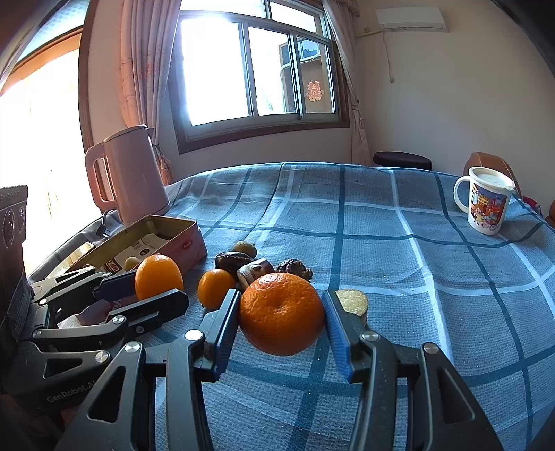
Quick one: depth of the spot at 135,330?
88 mm.
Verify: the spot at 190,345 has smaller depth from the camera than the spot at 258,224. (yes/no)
Yes.
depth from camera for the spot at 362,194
369 mm.
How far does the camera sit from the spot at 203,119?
1167 mm.
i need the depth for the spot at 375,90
1808 mm.
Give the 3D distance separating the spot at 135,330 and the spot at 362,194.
386 mm.
